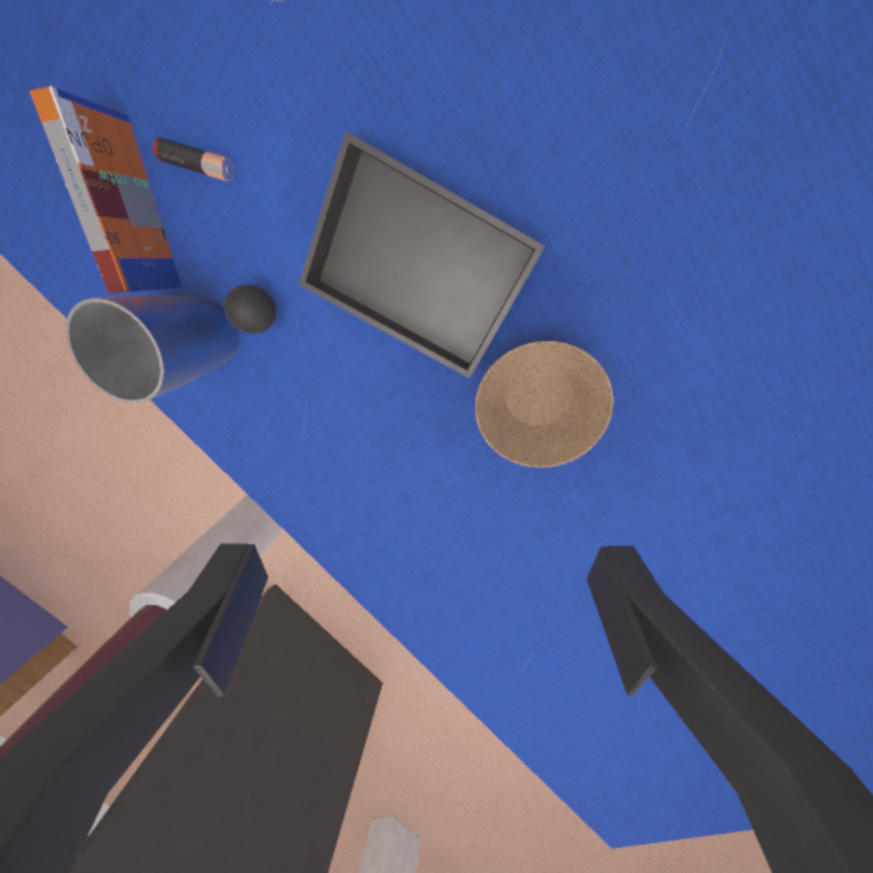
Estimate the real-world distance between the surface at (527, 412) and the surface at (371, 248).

169 millimeters

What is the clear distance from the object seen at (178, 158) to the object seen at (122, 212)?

21 millimeters

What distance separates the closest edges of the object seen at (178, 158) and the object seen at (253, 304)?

68 millimeters

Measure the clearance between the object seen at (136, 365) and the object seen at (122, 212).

5 millimeters

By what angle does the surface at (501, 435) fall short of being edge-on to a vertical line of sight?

34°

